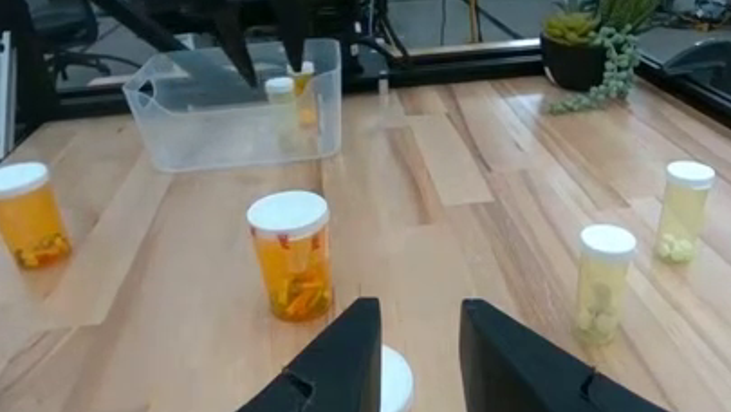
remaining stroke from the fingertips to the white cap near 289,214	20.9 cm.
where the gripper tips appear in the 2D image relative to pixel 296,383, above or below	Above.
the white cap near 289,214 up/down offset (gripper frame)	Down 5.4 cm.
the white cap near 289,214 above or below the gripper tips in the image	Above.
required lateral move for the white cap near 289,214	Left.
